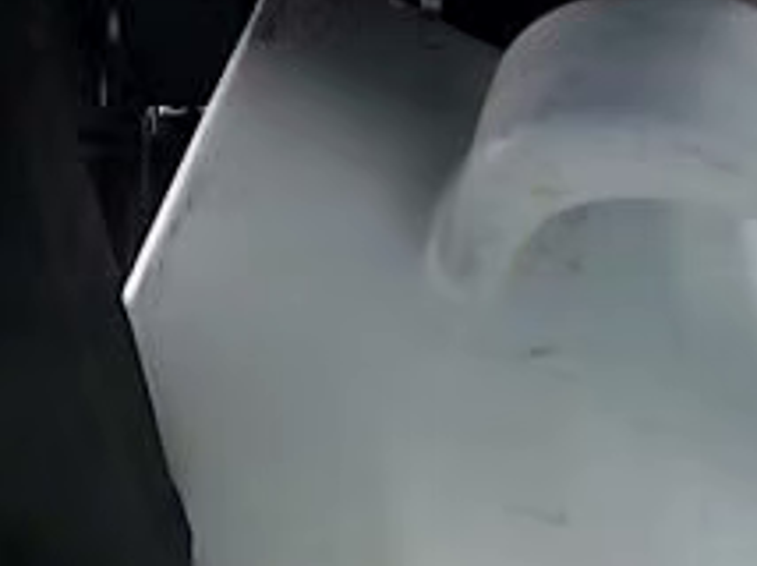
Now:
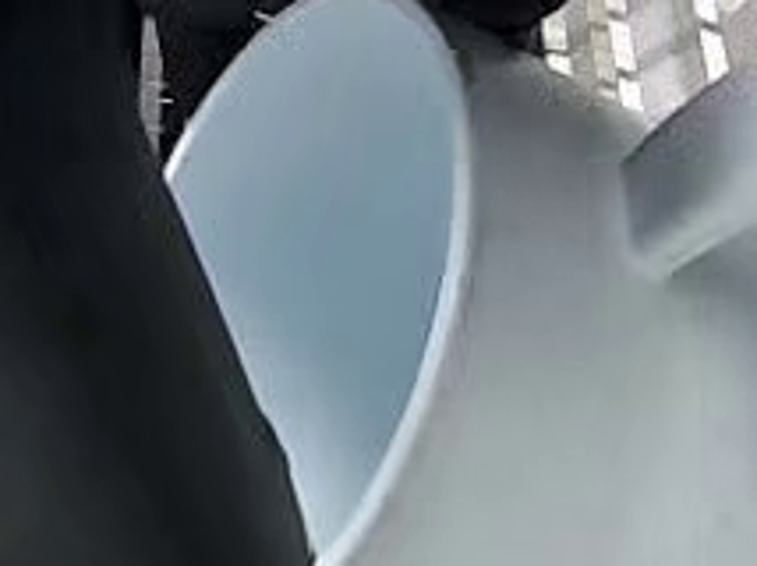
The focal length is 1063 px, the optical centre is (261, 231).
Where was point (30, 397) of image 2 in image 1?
on the gripper
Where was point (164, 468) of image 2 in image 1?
on the gripper
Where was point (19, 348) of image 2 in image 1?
on the gripper
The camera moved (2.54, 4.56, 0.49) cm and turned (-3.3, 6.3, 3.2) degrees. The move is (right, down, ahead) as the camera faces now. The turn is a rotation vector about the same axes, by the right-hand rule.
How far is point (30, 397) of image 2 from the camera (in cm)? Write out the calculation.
In image 1: it moves with the camera, so can't triangulate
Depth by eye: about 5.8 cm
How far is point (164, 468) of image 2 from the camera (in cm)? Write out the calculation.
In image 1: it moves with the camera, so can't triangulate
Depth by eye: about 6.4 cm
